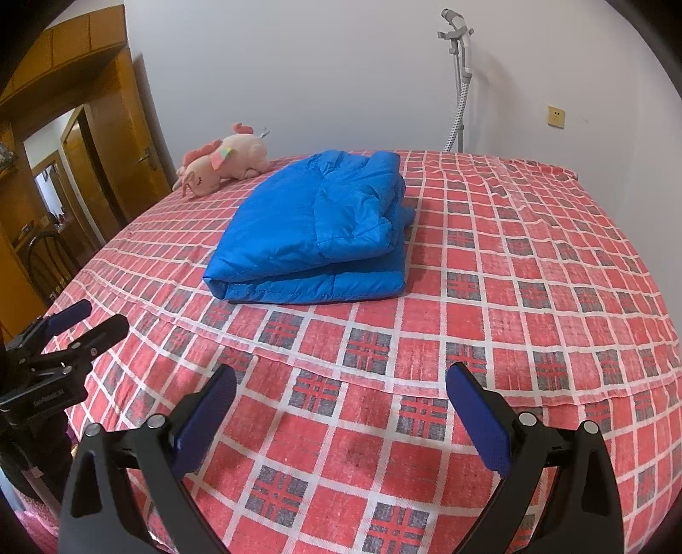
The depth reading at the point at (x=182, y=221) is 23.1 inches.
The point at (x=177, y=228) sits 21.9 inches from the camera.
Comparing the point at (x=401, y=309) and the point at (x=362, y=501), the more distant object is the point at (x=401, y=309).
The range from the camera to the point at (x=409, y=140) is 40.9 inches.
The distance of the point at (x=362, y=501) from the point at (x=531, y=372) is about 7.1 inches.
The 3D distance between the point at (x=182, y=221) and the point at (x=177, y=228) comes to 1.6 inches.
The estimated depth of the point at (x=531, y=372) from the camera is 7.3 inches.
